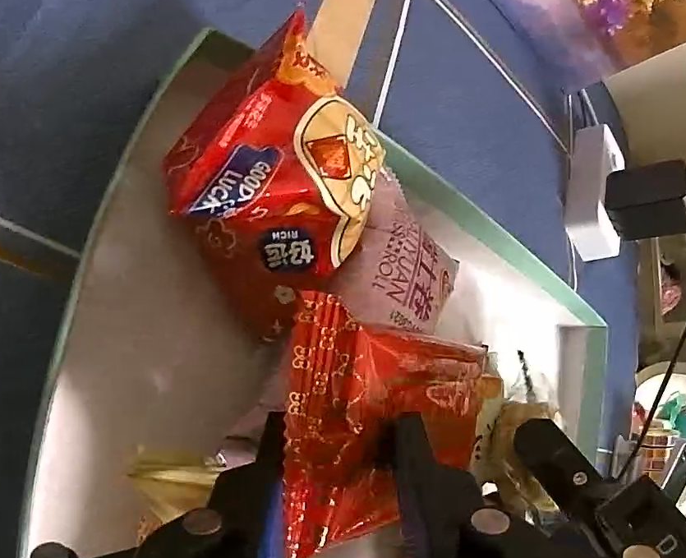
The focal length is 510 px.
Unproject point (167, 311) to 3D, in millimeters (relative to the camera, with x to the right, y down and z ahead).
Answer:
(-50, 9, 138)

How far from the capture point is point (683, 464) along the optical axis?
350mm

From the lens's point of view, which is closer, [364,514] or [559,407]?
[364,514]

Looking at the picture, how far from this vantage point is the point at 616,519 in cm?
11.5

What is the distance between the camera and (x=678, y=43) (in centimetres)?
31.4

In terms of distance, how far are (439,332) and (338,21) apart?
5.82 inches

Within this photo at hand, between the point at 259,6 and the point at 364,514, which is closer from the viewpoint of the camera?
the point at 364,514

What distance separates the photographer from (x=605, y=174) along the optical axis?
35.0 cm

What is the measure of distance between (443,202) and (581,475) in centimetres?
11.8

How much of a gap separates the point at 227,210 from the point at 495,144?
22.9 cm

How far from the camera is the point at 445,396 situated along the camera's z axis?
0.130 metres

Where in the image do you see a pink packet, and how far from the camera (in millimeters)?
(410, 277), 153 millimeters

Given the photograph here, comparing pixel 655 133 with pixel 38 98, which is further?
pixel 655 133

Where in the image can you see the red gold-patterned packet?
(385, 392)

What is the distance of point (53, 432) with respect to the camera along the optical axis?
4.38 inches

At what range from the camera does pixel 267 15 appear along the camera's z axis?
0.181 meters

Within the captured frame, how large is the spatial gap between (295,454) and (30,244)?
0.290ft

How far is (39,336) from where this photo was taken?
0.115 metres

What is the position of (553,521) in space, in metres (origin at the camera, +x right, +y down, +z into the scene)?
(0.093, 0.106, 0.190)
